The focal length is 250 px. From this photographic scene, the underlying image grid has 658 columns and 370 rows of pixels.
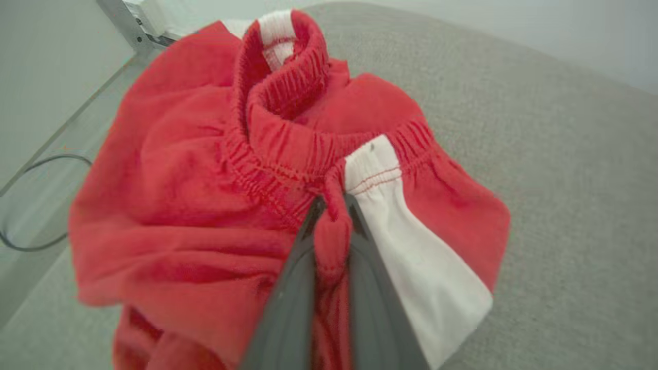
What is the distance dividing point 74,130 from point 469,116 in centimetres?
84.3

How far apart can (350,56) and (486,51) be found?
0.104 meters

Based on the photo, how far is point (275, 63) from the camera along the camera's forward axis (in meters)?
0.143

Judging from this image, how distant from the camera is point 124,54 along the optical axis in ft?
2.064

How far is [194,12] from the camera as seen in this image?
0.554m

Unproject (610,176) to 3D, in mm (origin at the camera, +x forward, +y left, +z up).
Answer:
(137, -162, 10)

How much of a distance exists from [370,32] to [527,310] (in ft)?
0.696

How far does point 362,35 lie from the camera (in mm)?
198

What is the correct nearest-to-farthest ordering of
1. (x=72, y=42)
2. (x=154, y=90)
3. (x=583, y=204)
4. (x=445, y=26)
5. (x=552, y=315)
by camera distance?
(x=552, y=315)
(x=583, y=204)
(x=154, y=90)
(x=445, y=26)
(x=72, y=42)

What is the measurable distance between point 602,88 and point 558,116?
0.211 feet

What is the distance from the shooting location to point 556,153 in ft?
0.472

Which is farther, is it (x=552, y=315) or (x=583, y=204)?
(x=583, y=204)

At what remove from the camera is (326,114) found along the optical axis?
0.449ft

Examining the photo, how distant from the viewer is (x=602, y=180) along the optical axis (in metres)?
0.136

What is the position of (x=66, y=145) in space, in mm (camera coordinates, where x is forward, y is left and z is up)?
(566, 632, 118)

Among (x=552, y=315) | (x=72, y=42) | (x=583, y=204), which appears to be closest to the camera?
(x=552, y=315)

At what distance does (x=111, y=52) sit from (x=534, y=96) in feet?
2.829

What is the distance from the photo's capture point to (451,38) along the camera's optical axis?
0.195m

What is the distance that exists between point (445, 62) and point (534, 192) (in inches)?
4.31

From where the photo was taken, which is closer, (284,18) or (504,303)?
(504,303)

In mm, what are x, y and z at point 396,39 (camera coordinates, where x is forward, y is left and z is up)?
(194, -51, 122)

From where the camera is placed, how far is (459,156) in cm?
14.1

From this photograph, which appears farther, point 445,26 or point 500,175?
point 445,26
